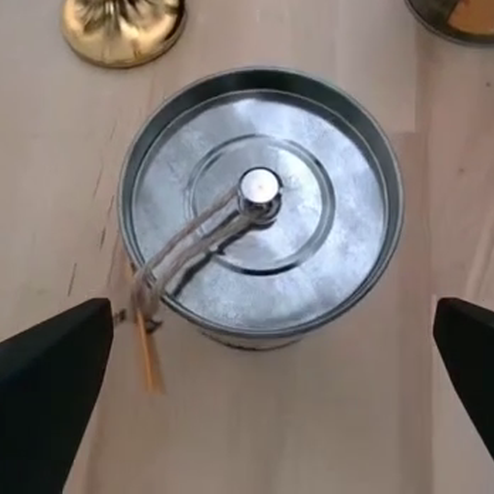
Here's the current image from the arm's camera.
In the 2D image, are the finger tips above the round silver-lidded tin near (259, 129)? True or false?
false

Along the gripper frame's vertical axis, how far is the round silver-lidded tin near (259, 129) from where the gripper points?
up 4.1 centimetres

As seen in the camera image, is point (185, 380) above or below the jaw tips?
below

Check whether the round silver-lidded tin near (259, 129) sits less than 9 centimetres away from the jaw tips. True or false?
true

